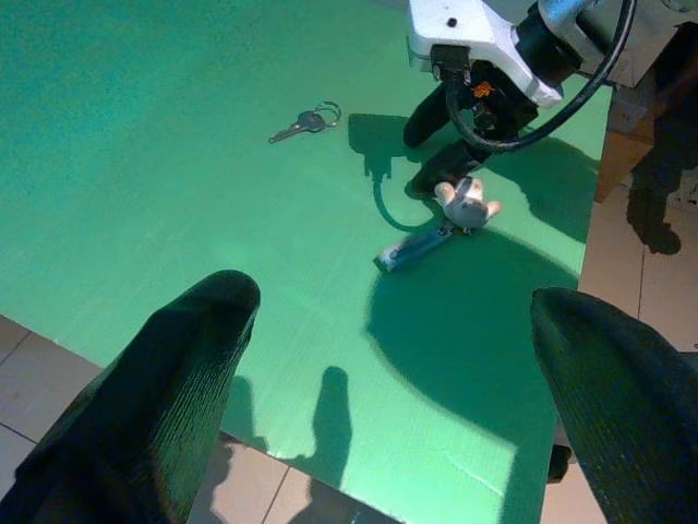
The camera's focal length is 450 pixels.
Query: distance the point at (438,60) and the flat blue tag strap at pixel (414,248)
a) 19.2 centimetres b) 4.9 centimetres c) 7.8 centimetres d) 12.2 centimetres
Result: d
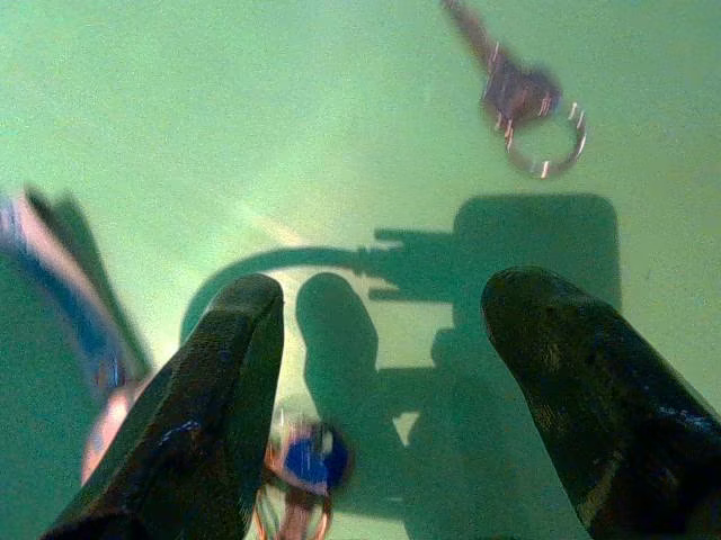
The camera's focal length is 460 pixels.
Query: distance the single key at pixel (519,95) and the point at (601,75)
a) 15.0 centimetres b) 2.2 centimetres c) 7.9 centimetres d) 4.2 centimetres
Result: b
